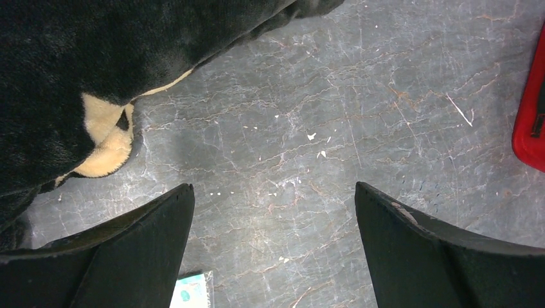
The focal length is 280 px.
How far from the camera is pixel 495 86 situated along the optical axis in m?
0.404

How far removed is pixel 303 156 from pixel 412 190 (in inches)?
6.66

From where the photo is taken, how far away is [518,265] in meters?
0.048

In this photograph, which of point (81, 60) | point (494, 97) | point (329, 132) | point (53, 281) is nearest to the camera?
point (53, 281)

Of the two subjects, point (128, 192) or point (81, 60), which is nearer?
point (81, 60)

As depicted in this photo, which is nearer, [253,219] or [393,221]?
[393,221]

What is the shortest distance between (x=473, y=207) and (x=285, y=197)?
0.304 metres

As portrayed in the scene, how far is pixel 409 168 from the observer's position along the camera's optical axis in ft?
1.191

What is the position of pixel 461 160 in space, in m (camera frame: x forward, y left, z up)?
(0.394, -0.264, -0.007)

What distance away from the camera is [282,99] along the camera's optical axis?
0.298 meters

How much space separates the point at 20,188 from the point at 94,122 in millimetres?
50

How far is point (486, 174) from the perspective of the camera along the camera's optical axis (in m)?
0.413

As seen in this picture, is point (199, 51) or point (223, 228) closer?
point (199, 51)

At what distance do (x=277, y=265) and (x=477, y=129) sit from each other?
0.342m

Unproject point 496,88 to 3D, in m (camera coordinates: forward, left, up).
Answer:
(0.405, -0.323, 0.097)

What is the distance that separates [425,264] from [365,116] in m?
0.274

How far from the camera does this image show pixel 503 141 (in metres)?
0.420

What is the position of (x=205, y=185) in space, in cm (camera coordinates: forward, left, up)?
(27.9, 7.1, -3.1)

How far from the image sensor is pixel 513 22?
40.5cm

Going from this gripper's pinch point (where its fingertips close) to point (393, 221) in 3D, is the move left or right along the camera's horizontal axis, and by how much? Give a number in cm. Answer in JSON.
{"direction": "right", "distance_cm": 4.4}

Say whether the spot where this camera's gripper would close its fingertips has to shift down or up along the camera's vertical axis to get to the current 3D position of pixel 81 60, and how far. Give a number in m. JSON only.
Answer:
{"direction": "up", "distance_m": 0.065}

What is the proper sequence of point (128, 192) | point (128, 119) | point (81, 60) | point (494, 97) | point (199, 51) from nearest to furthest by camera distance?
point (81, 60), point (199, 51), point (128, 119), point (128, 192), point (494, 97)

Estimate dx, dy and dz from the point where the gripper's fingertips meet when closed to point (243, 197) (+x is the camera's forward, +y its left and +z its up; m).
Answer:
(0.144, 0.033, -0.027)

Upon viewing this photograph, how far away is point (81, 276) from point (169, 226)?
0.051 meters

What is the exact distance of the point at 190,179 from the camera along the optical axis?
273 mm

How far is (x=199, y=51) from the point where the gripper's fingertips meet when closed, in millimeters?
121

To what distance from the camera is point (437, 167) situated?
1.246 feet
